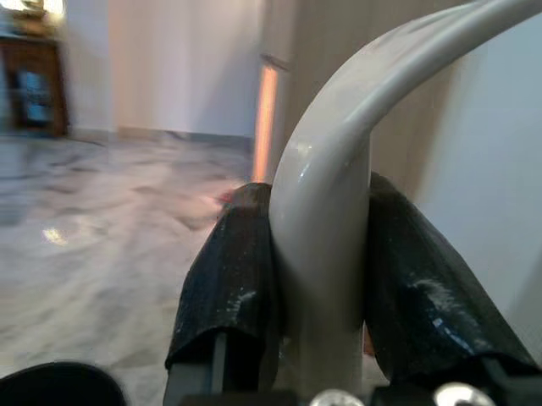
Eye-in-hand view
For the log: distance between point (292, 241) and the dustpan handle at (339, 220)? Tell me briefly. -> Straight-line distance, point (292, 241) to the dustpan handle at (339, 220): 9 millimetres.
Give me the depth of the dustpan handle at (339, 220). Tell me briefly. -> In camera coordinates, the dustpan handle at (339, 220) has a depth of 62 millimetres.
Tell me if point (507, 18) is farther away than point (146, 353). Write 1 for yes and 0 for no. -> 0
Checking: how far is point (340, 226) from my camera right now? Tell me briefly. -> In camera coordinates, point (340, 226) has a depth of 62 millimetres.
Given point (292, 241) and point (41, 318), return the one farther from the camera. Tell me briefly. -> Between point (292, 241) and point (41, 318), the object deeper in the scene is point (41, 318).
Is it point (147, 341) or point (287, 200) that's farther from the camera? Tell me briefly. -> Between point (147, 341) and point (287, 200), the one lying at greater depth is point (147, 341).
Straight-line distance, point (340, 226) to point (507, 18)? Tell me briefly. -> The distance separating point (340, 226) and point (507, 18) is roughly 74 millimetres.
